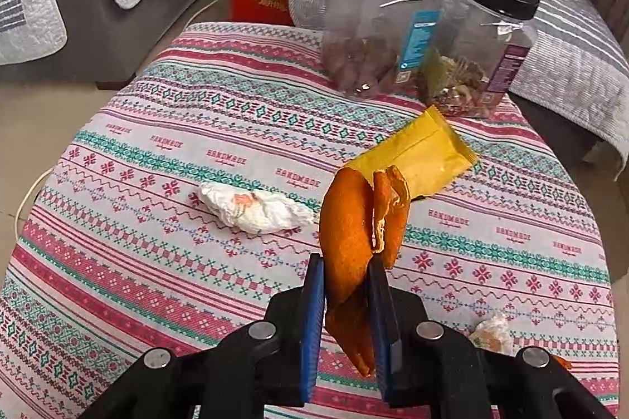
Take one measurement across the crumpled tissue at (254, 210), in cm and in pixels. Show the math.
Actual size ≈ 3.6 cm
Edge pixels: (251, 235), (258, 189)
Size in the image = √((258 - 251)² + (235 - 189)²) = 47 px
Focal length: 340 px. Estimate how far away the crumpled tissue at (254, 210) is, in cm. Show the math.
Distance = focal length × actual size / size in the image = 340 × 3.6 / 47 = 26.0 cm
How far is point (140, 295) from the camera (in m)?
0.226
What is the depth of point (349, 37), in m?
0.322
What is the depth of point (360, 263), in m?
0.111
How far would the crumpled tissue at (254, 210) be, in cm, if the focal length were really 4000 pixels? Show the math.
Distance = focal length × actual size / size in the image = 4000 × 3.6 / 47 = 306.4 cm
